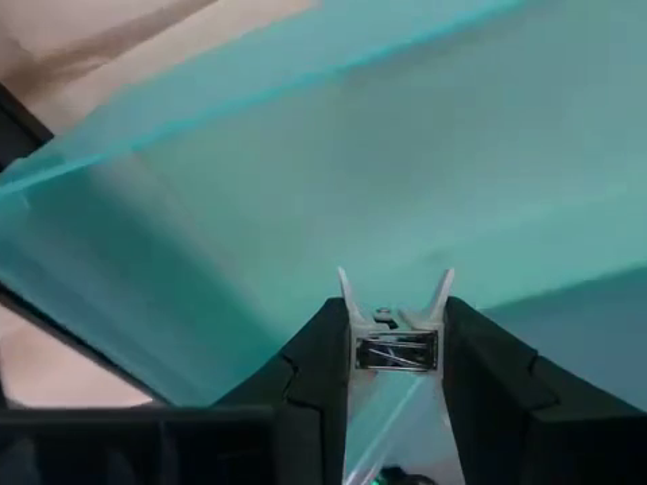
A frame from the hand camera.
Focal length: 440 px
How much distance separates the camera from pixel (476,82)? Roughly is fine. Say it as you would aloud.
One hundred forty-eight millimetres
How much distance separates the camera from pixel (224,175)? Roughly is fine. Say it as you would aloud.
One hundred eighty millimetres
How much distance separates the camera from pixel (54,364)? Roughly is fine. Say it as you would aloud.
Two hundred seventy-one millimetres
How much distance separates the camera from pixel (12,107)? Roughly is fine. Say it as you would aloud.
One hundred fifty-eight millimetres
How much distance separates the camera from pixel (223,41)? Roughly is fine. Say it as you would aloud.
One hundred forty-two millimetres
